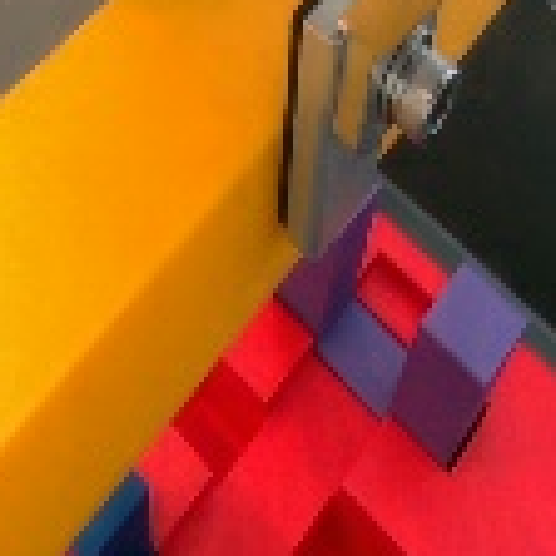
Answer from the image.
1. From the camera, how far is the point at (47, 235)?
107 millimeters.
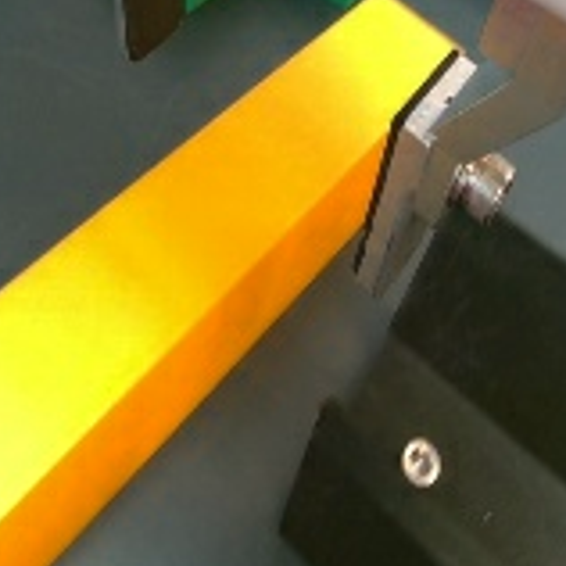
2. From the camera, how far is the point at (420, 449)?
156 millimeters.
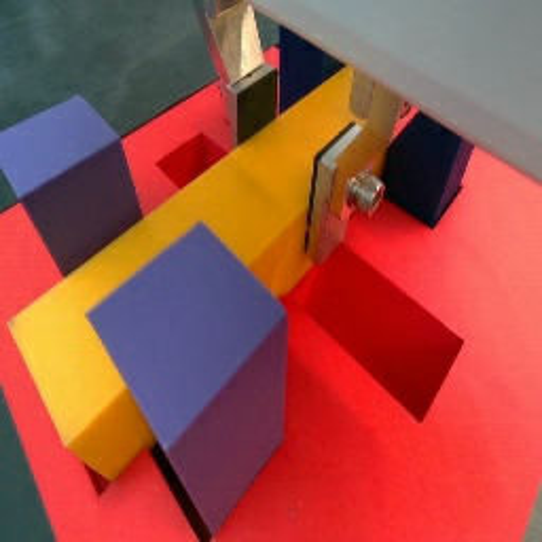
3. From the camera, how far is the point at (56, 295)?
99 millimeters.
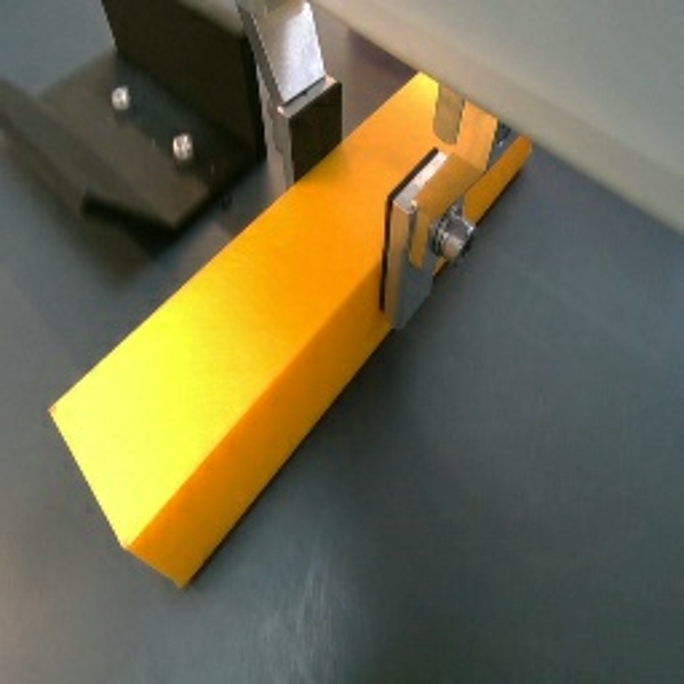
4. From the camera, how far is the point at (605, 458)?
138 millimeters.
